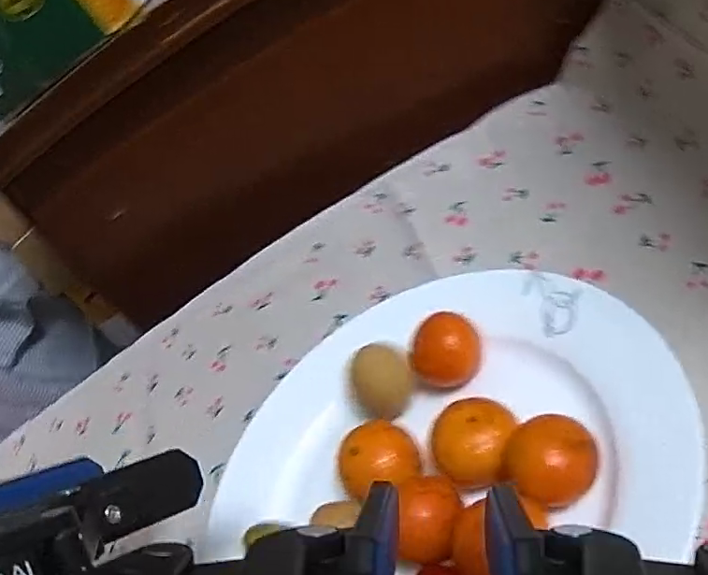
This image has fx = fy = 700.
Prompt: Which is the far one, the spot at column 685, row 97 or the spot at column 98, row 1?
Response: The spot at column 98, row 1.

Prompt: Which is the far one, the spot at column 675, row 352 or the spot at column 1, row 571?
Response: The spot at column 675, row 352.

Prompt: Which is the far one, the spot at column 469, row 427 or the spot at column 672, row 158?
Response: The spot at column 672, row 158.

Prompt: What's the distance from my viewpoint to the spot at column 599, row 135?
Response: About 34.6 cm.

